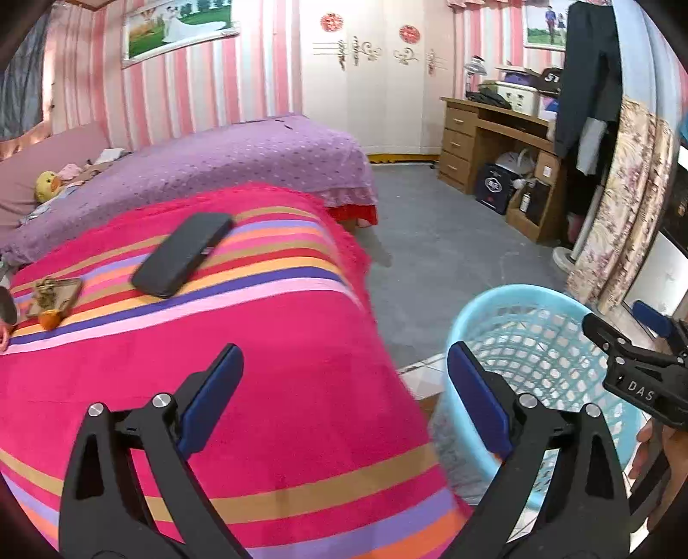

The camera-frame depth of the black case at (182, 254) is 27.1 cm.
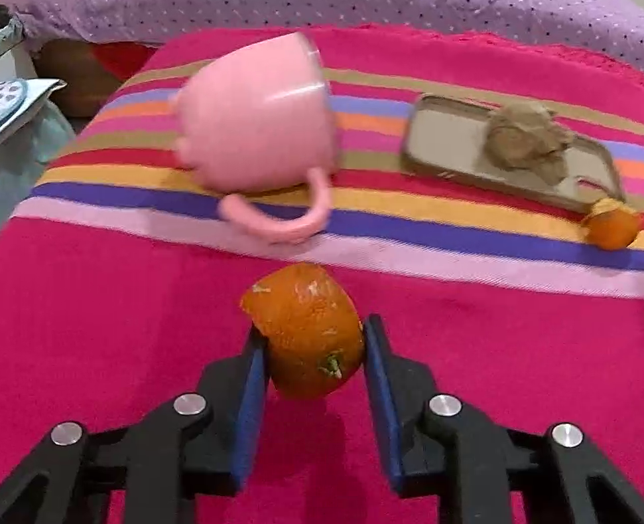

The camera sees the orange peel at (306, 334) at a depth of 10.3 cm.
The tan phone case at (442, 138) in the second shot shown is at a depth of 24.0 cm.
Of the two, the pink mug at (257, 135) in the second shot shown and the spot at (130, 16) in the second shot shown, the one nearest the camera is the pink mug at (257, 135) in the second shot shown.
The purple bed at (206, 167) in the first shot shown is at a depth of 83.4 cm.
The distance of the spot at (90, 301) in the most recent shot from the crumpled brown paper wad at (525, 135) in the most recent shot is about 24.1 cm.
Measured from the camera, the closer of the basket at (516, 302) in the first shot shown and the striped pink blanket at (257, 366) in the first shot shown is the striped pink blanket.
